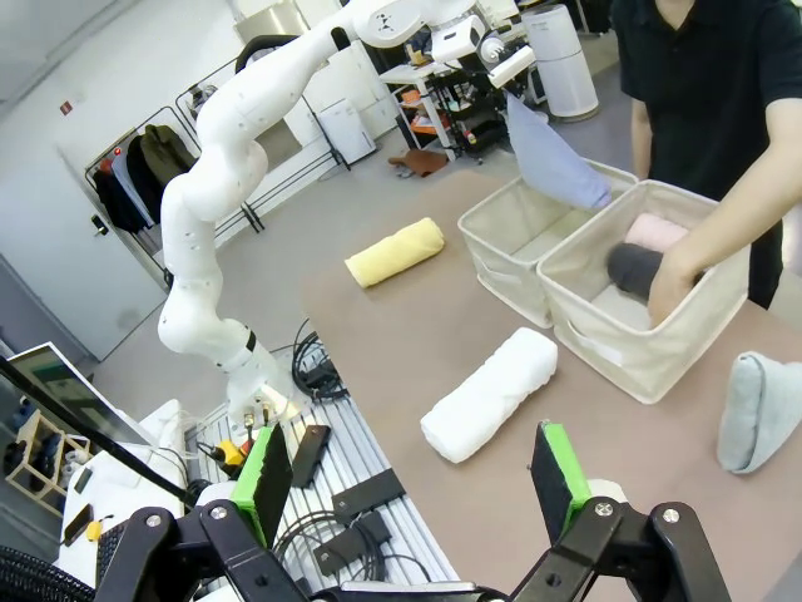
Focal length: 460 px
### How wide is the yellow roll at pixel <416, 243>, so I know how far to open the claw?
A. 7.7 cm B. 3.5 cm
A. 7.7 cm

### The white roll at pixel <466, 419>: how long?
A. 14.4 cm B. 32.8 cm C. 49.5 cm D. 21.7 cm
D. 21.7 cm

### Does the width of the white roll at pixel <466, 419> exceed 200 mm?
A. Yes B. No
B. No

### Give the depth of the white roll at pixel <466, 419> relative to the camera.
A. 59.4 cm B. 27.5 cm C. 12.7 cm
A. 59.4 cm

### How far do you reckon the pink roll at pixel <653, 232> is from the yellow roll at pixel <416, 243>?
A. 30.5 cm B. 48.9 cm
B. 48.9 cm

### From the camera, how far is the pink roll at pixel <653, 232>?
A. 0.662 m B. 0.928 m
A. 0.662 m

